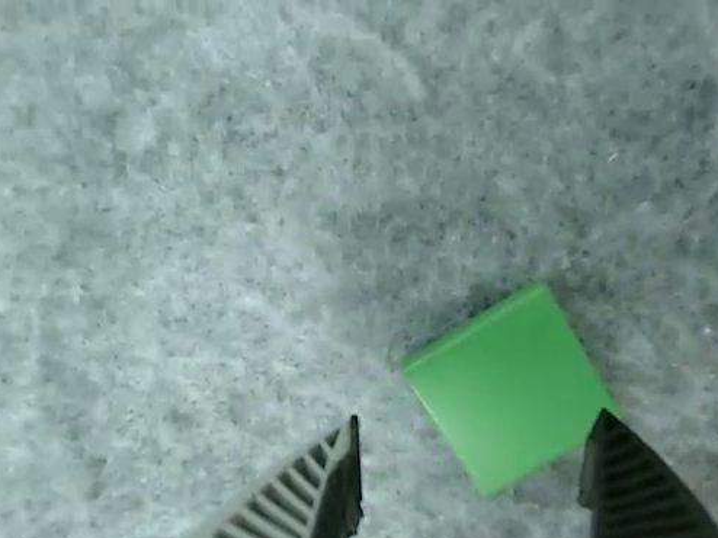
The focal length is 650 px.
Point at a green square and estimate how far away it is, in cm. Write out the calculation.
Pixel: (507, 386)
Edges: (440, 433), (583, 349)
Size in pixels = √((583 − 440)² + (433 − 349)²) = 166 px
Physical size ≈ 3.5 cm
Depth = focal length × physical size / size in pixels = 650 × 3.5 / 166 = 13.7 cm
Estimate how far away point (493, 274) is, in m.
0.14
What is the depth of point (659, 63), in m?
0.13
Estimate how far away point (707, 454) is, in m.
0.16
